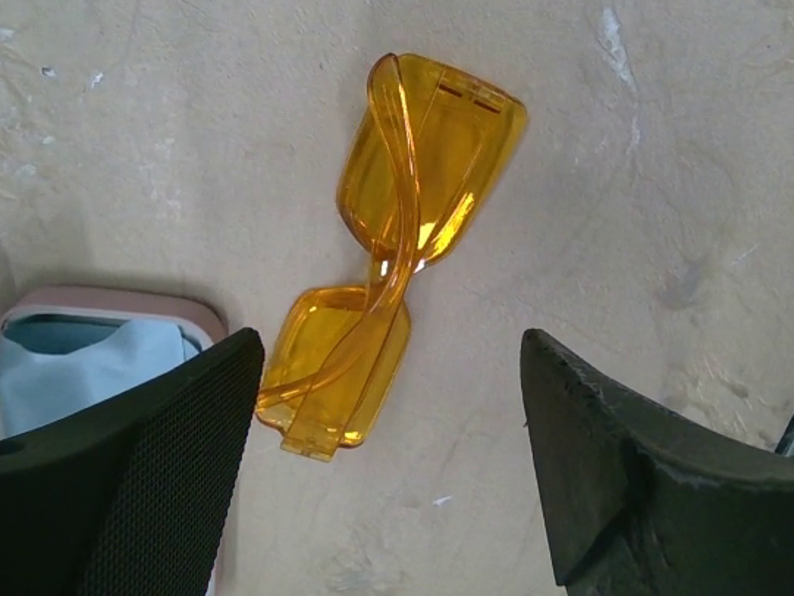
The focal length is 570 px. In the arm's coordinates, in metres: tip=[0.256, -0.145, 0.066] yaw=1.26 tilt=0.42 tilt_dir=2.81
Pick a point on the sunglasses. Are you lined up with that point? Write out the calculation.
Sunglasses: pixel (413, 209)
Going straight down, the gripper lands at: (395, 268)
Offset right in the picture ≈ 0.006 m
Offset up in the picture ≈ 0.022 m
Picture right, in the arm's axes = (cos(yaw), sin(yaw)) = (cos(1.26), sin(1.26)) = (0.306, 0.952)
Picture up, in the arm's axes = (-sin(yaw), cos(yaw)) = (-0.952, 0.306)
Move = offset right × picture right + offset up × picture up = 0.006 × (0.306, 0.952) + 0.022 × (-0.952, 0.306) = (-0.019, 0.012) m
New position = tip + move = (0.256, -0.145) + (-0.019, 0.012) = (0.237, -0.133) m
Length of the move = √((-0.019)² + 0.012²) = 0.022 m
Lined up (within 0.02 m)? 0.022 ≥ 0.02, so no
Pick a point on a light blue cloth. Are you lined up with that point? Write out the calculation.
Light blue cloth: pixel (72, 369)
Going straight down, the gripper lands at: (395, 268)
Offset right in the picture ≈ -0.109 m
Offset up in the picture ≈ -0.033 m
Picture right, in the arm's axes = (cos(yaw), sin(yaw)) = (cos(1.26), sin(1.26)) = (0.306, 0.952)
Picture up, in the arm's axes = (-sin(yaw), cos(yaw)) = (-0.952, 0.306)
Move = offset right × picture right + offset up × picture up = -0.109 × (0.306, 0.952) + (-0.033) × (-0.952, 0.306) = (-0.002, -0.114) m
New position = tip + move = (0.256, -0.145) + (-0.002, -0.114) = (0.254, -0.259) m
Length of the move = √((-0.002)² + (-0.114)²) = 0.114 m
Lined up (within 0.02 m)? 0.114 ≥ 0.02, so no
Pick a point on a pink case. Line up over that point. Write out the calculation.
Pink case: pixel (122, 306)
Going straight down, the gripper lands at: (395, 268)
Offset right in the picture ≈ -0.091 m
Offset up in the picture ≈ -0.012 m
Picture right, in the arm's axes = (cos(yaw), sin(yaw)) = (cos(1.26), sin(1.26)) = (0.306, 0.952)
Picture up, in the arm's axes = (-sin(yaw), cos(yaw)) = (-0.952, 0.306)
Move = offset right × picture right + offset up × picture up = -0.091 × (0.306, 0.952) + (-0.012) × (-0.952, 0.306) = (-0.016, -0.090) m
New position = tip + move = (0.256, -0.145) + (-0.016, -0.090) = (0.240, -0.235) m
Length of the move = √((-0.016)² + (-0.090)²) = 0.091 m
Already lined up (within 0.02 m)? 0.091 ≥ 0.02, so no
